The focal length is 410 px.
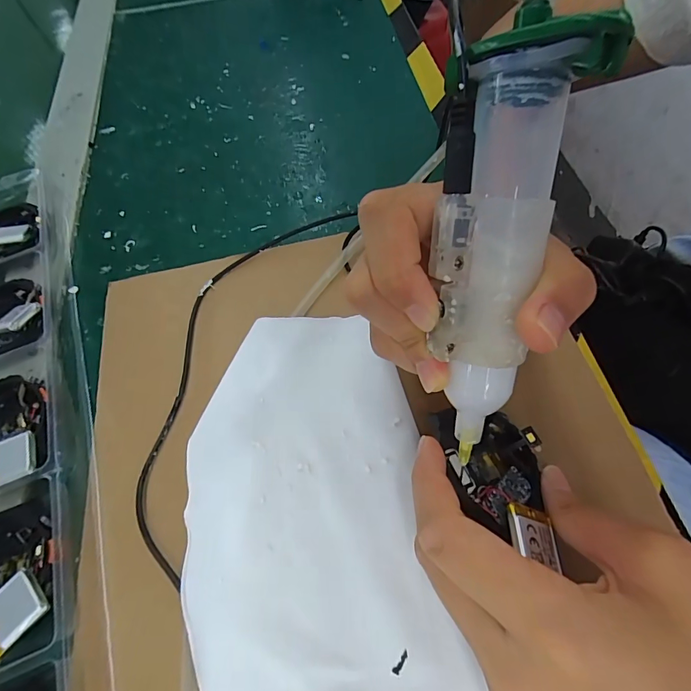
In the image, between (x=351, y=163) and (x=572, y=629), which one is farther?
(x=351, y=163)

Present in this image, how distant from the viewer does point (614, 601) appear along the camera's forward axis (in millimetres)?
125

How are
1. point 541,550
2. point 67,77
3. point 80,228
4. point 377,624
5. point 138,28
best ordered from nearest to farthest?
point 541,550, point 377,624, point 80,228, point 67,77, point 138,28

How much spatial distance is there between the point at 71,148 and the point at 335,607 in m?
0.366

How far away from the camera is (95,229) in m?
0.281

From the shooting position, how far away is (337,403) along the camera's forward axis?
212 mm

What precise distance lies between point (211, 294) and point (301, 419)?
9.9 centimetres

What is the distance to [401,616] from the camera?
7.04 inches

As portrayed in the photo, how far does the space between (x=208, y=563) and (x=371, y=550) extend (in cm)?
7.0

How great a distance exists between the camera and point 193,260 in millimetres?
264

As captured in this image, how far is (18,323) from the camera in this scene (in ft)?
0.744

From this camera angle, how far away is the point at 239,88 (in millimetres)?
336

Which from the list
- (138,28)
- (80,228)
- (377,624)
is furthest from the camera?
(138,28)

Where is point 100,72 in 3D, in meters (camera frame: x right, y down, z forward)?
(-0.228, -0.254, 0.352)

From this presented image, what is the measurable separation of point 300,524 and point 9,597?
12.1 centimetres

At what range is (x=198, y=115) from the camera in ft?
1.071

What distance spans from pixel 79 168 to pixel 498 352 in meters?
0.341

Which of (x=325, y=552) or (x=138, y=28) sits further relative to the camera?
(x=138, y=28)

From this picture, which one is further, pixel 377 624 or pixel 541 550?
pixel 377 624

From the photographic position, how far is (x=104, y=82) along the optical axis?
0.351 m

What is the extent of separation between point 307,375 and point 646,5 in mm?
274

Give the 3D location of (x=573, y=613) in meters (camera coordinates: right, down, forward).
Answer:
(0.062, 0.071, 0.120)

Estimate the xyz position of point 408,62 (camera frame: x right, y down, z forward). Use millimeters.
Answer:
(56, -253, 340)
